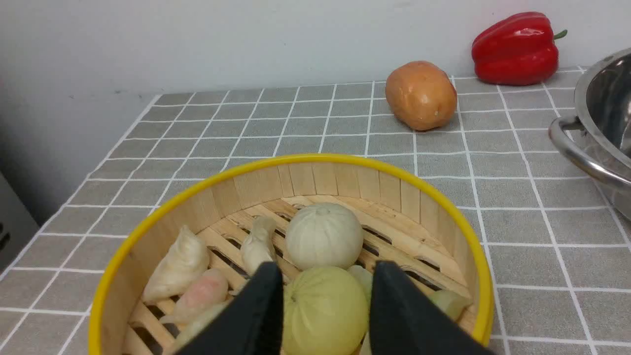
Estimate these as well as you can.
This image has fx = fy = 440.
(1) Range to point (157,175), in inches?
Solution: About 16.6 in from the camera.
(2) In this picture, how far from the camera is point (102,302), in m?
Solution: Point (102,302) sits about 0.246 m away.
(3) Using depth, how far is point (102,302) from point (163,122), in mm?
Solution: Somewhere around 294 mm.
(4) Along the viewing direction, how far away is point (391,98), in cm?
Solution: Somewhere near 44.8 cm.
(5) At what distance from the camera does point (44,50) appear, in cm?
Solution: I'd say 55.9 cm.
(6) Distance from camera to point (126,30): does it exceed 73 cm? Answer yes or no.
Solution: No.
